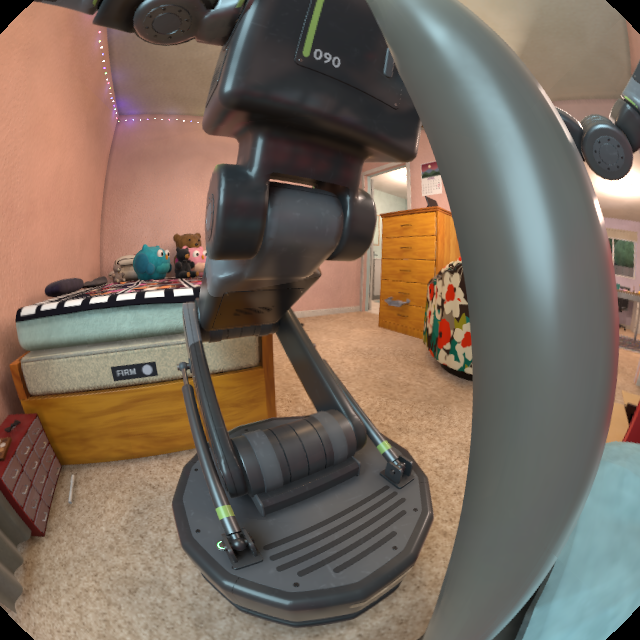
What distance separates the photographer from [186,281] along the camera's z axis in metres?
1.262

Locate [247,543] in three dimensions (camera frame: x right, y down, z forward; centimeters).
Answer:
(-10.4, 32.1, 26.3)

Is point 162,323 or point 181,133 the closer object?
point 162,323

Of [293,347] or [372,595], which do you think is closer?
[372,595]

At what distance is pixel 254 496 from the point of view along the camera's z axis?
1.154 ft

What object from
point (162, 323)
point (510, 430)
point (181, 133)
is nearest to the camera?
point (510, 430)

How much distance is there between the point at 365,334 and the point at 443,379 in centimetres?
112.4

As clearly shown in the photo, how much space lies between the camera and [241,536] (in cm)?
29.1

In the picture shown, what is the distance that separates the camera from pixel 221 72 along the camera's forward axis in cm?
16.8

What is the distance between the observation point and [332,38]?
0.166 metres

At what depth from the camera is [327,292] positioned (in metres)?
3.427

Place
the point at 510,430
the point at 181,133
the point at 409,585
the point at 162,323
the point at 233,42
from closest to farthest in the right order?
the point at 510,430
the point at 233,42
the point at 409,585
the point at 162,323
the point at 181,133

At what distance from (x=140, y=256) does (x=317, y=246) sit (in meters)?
1.796

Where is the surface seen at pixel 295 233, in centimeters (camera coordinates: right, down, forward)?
(-3.1, -11.1, 31.8)

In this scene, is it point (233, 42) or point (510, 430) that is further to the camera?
point (233, 42)

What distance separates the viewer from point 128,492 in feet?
1.717

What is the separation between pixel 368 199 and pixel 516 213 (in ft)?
1.276

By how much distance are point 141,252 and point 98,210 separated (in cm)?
95.1

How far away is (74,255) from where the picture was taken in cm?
121.0

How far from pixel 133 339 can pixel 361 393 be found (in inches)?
42.93

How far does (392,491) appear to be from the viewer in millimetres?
403

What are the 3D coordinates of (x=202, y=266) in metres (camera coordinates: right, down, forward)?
(-0.938, -0.427, 1.890)

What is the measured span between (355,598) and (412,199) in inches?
130.15
